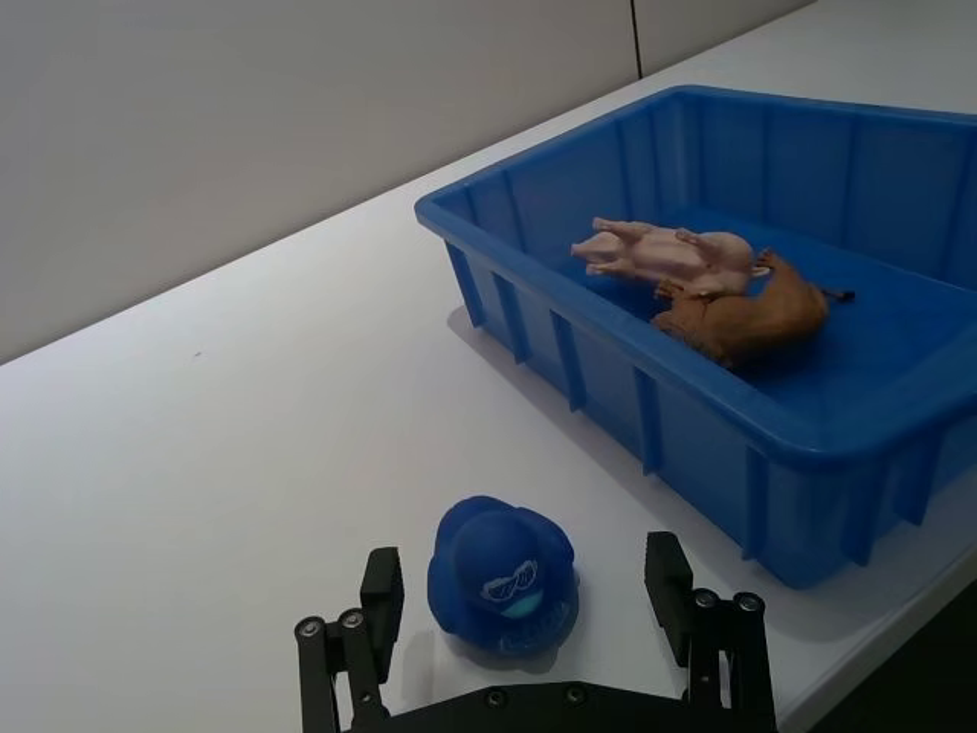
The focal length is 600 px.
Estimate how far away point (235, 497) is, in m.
0.253
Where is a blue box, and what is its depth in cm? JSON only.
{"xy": [822, 446], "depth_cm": 12.8}
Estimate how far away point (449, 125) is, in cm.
55.7
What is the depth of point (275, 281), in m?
0.430
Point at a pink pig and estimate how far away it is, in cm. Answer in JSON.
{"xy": [710, 263], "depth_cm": 24.9}
